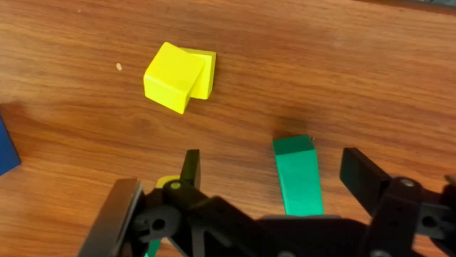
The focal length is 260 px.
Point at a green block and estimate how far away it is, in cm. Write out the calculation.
Pixel: (295, 151)
Edge pixels: (279, 180), (318, 173)
Span in pixels = sqrt((318 - 279)^2 + (180 - 173)^2) = 40 px
Actual span ≈ 2.8 cm
Distance from the camera = focal length * actual span / span in pixels = 260 * 2.8 / 40 = 18.2 cm
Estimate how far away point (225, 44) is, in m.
0.196
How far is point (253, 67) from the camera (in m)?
0.200
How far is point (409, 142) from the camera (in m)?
0.208
